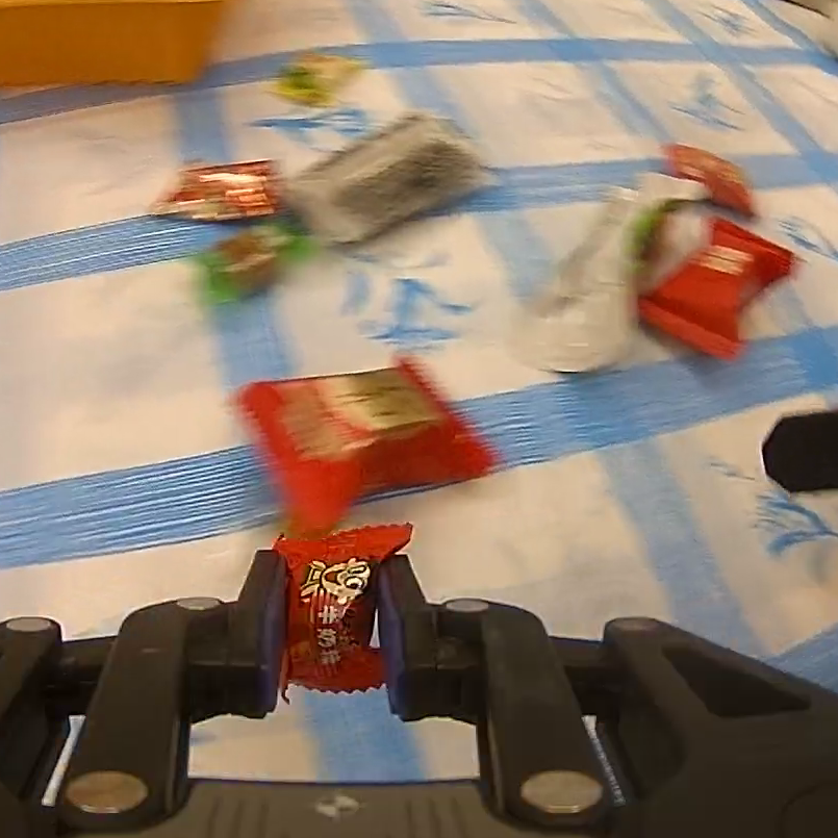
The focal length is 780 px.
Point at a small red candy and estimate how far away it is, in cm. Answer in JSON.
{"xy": [329, 575], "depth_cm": 14.1}
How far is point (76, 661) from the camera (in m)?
0.090
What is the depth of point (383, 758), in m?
0.187
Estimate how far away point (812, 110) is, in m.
0.404
